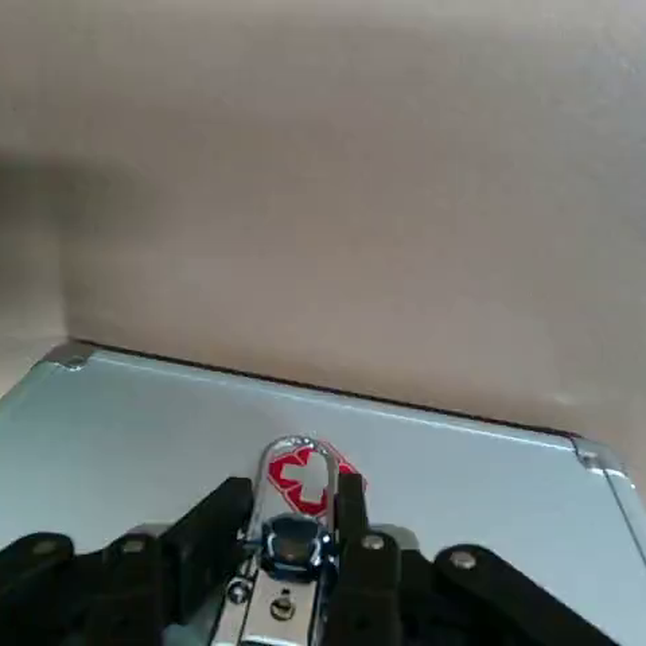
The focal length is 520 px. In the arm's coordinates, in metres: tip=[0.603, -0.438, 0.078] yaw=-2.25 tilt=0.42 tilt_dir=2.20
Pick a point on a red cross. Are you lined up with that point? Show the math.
Red cross: at (304, 478)
Spot straight below the gripper: (292, 499)
Error right in the picture ≈ 0.001 m
Error up in the picture ≈ -0.007 m, ignoring height (the point only appears above the landing spot because of the viewpoint)
Picture right, in the arm's axes = (cos(yaw), sin(yaw)) = (cos(-2.25), sin(-2.25)) = (-0.628, -0.778)
Picture up, in the arm's axes = (-sin(yaw), cos(yaw)) = (0.778, -0.628)
Move = error right × picture right + error up × picture up = 0.001 × (-0.628, -0.778) + (-0.007) × (0.778, -0.628) = (-0.006, 0.004) m
Target = tip + move = (0.603, -0.438) + (-0.006, 0.004) = (0.597, -0.434) m
Length of the move = √((-0.006)² + 0.004²) = 0.007 m
Lined up (within 0.02 m)? 0.007 < 0.02, so yes
